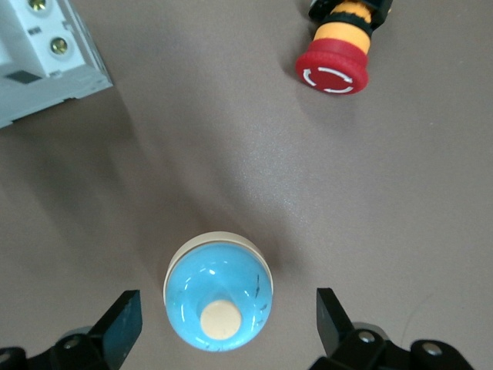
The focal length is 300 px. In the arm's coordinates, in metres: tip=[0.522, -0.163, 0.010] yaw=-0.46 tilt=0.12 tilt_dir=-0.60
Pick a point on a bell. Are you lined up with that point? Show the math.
Bell: pixel (219, 303)
Spot straight below the gripper: (228, 294)
Offset right in the picture ~ -0.005 m
Offset up in the picture ~ 0.006 m (as if seen from straight overhead; perspective puts the point's pixel below the landing spot)
Picture right, in the arm's axes = (cos(yaw), sin(yaw)) = (cos(-0.46), sin(-0.46)) = (0.896, -0.444)
Picture up, in the arm's axes = (-sin(yaw), cos(yaw)) = (0.444, 0.896)
Move = offset right * picture right + offset up * picture up = -0.005 * (0.896, -0.444) + 0.006 * (0.444, 0.896) = (-0.002, 0.008) m
New position = tip + move = (0.522, -0.163) + (-0.002, 0.008) = (0.520, -0.155) m
Distance to move = sqrt((-0.002)**2 + 0.008**2) = 0.008 m
Lined up (within 0.02 m)? 0.008 < 0.02, so yes
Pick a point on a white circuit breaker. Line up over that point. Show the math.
White circuit breaker: pixel (45, 62)
Spot straight below the gripper: (228, 294)
Offset right in the picture ~ -0.072 m
Offset up in the picture ~ 0.115 m
Picture right, in the arm's axes = (cos(yaw), sin(yaw)) = (cos(-0.46), sin(-0.46)) = (0.896, -0.444)
Picture up, in the arm's axes = (-sin(yaw), cos(yaw)) = (0.444, 0.896)
Move = offset right * picture right + offset up * picture up = -0.072 * (0.896, -0.444) + 0.115 * (0.444, 0.896) = (-0.013, 0.135) m
New position = tip + move = (0.522, -0.163) + (-0.013, 0.135) = (0.509, -0.028) m
Distance to move = sqrt((-0.013)**2 + 0.135**2) = 0.136 m
Lined up to begin with (within 0.02 m)? 0.136 >= 0.02, so no
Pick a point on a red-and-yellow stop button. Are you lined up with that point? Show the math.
Red-and-yellow stop button: pixel (336, 66)
Spot straight below the gripper: (228, 294)
Offset right in the picture ~ 0.053 m
Offset up in the picture ~ 0.118 m
Picture right, in the arm's axes = (cos(yaw), sin(yaw)) = (cos(-0.46), sin(-0.46)) = (0.896, -0.444)
Picture up, in the arm's axes = (-sin(yaw), cos(yaw)) = (0.444, 0.896)
Move = offset right * picture right + offset up * picture up = 0.053 * (0.896, -0.444) + 0.118 * (0.444, 0.896) = (0.100, 0.082) m
New position = tip + move = (0.522, -0.163) + (0.100, 0.082) = (0.622, -0.081) m
Distance to move = sqrt(0.100**2 + 0.082**2) = 0.129 m
Lined up (within 0.02 m)? 0.129 >= 0.02, so no
